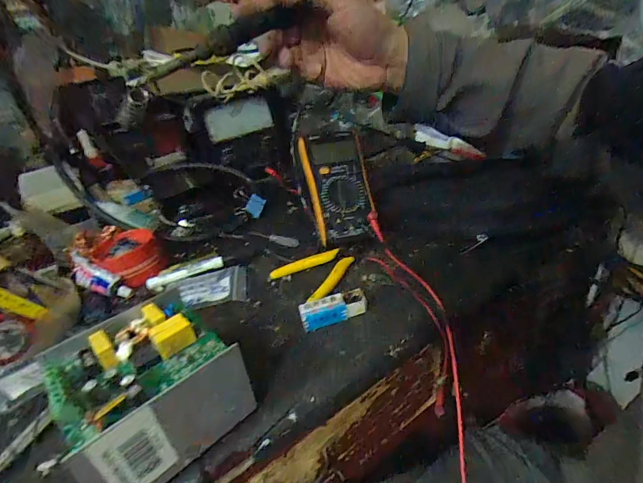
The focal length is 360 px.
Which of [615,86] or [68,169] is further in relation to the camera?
[68,169]

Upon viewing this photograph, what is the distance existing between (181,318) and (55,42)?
2.351 feet

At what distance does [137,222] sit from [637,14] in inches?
27.60

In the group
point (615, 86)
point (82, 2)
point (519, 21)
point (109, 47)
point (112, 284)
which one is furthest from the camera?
point (109, 47)

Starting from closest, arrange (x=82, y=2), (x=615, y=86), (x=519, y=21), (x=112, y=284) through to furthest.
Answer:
(x=615, y=86) < (x=519, y=21) < (x=112, y=284) < (x=82, y=2)

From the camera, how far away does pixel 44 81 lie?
25.05 inches

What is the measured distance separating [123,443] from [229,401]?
0.234ft

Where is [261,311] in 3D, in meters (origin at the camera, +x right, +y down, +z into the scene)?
(-0.065, 0.077, 0.404)

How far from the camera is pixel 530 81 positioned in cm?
32.3

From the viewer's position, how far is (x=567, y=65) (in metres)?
0.319

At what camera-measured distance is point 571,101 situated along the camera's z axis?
12.75 inches

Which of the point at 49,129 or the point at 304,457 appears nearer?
the point at 304,457

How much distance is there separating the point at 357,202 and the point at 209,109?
0.376 m

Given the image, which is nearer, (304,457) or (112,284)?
(304,457)

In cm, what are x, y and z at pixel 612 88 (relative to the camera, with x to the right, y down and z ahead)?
(27.1, -14.3, 31.2)

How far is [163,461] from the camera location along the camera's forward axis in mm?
249

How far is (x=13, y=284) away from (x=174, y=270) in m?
0.163

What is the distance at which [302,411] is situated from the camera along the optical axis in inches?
12.32

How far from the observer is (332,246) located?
0.468 metres

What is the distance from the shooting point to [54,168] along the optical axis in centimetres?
60.8

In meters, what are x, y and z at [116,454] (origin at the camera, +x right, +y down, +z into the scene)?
(-0.121, 0.126, 0.224)

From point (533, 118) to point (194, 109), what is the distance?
0.567 meters

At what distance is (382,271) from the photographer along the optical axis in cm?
43.0
